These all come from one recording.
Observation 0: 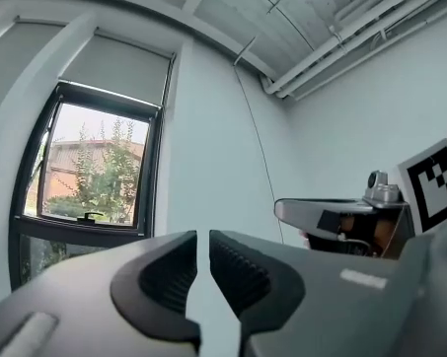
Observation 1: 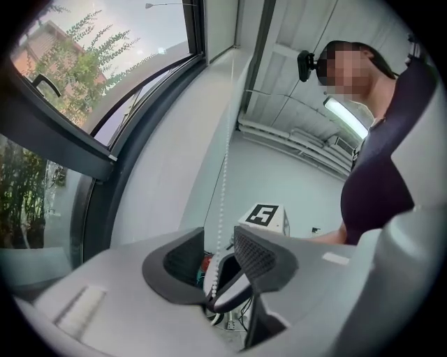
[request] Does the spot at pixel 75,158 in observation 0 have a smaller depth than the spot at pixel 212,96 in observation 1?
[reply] No
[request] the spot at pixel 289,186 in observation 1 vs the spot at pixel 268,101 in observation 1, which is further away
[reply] spot at pixel 289,186 in observation 1
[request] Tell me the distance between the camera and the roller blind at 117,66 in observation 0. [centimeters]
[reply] 73.1
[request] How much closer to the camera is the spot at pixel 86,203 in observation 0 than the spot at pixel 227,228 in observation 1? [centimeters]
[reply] 87.8
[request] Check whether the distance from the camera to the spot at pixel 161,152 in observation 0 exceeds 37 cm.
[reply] Yes
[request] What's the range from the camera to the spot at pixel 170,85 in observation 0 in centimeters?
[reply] 93.5
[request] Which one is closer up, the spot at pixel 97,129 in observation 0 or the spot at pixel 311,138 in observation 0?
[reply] spot at pixel 97,129 in observation 0
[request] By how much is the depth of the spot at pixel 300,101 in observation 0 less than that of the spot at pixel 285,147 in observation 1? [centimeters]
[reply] 38.5
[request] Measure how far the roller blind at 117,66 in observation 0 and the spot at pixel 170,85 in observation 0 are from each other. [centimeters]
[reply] 42.8
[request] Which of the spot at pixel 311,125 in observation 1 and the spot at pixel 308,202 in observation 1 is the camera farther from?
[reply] spot at pixel 308,202 in observation 1
